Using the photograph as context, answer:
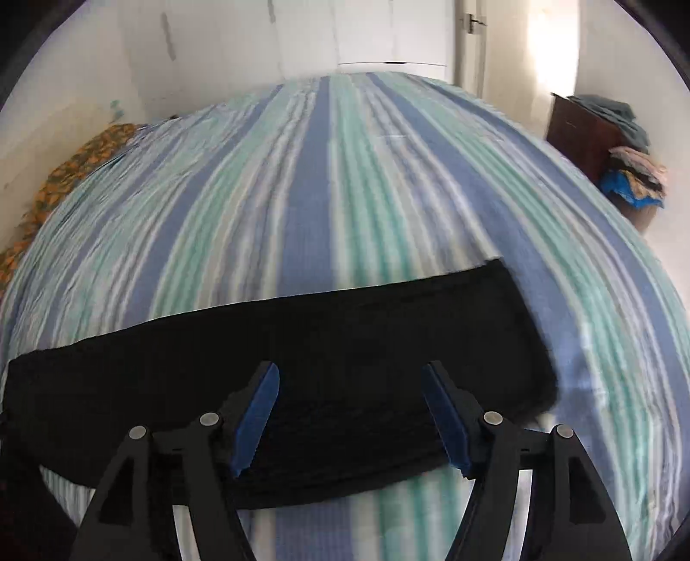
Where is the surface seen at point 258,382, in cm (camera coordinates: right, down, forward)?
(-3.4, 3.2, 9.4)

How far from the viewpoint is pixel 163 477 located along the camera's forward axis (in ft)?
0.179

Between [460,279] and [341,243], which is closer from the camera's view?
[460,279]

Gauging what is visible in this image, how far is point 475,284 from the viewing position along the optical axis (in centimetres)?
20.2

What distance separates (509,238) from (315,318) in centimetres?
20.3

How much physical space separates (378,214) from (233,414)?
23.5 cm

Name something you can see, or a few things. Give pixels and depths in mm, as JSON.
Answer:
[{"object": "striped bedspread", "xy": [345, 181], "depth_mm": 307}]

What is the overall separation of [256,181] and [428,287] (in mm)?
286

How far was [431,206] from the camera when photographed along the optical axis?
264 mm

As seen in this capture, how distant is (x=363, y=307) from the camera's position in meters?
0.201

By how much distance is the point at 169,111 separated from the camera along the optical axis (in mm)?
1347

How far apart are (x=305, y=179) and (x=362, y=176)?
74mm

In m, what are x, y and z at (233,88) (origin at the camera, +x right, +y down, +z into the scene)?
(-0.811, -1.504, 1.345)

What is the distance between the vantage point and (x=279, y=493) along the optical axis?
132 millimetres

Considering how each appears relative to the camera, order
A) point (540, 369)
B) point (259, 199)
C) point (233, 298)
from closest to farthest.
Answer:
1. point (540, 369)
2. point (233, 298)
3. point (259, 199)

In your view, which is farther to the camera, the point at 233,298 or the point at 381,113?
the point at 381,113

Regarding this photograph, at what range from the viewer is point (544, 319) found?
175 mm

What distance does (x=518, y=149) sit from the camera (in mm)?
352
